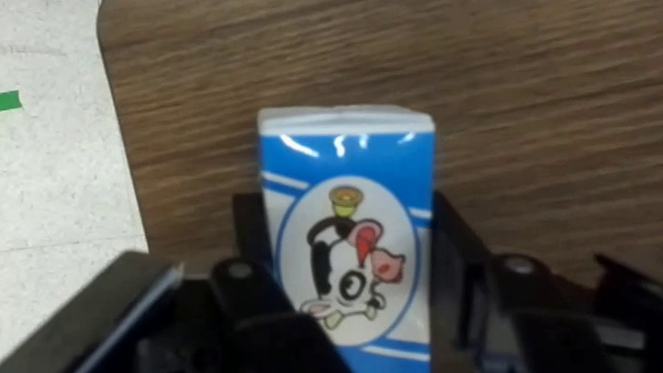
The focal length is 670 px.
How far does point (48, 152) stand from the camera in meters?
0.84

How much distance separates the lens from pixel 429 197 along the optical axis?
6.01 inches

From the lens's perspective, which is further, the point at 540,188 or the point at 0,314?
the point at 0,314

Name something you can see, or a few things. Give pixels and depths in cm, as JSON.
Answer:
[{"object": "carton", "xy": [347, 153], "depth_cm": 14.9}]

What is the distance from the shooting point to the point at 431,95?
185 millimetres

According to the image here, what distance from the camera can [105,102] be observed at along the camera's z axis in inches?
32.80

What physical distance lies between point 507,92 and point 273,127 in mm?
71

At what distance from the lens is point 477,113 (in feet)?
0.61

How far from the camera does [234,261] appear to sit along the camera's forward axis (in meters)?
0.13

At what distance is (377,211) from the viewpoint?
0.15 m

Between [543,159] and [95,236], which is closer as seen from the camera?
[543,159]

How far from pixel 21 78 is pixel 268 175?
78.4cm

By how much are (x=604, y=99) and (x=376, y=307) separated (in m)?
0.09

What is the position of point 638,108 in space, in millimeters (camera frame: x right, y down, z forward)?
(80, -21, 190)

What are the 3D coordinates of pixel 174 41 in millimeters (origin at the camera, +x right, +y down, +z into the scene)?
(-42, -39, 178)

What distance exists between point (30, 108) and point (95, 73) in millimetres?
99

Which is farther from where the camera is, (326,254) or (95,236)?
(95,236)

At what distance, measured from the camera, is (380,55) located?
18.2 cm
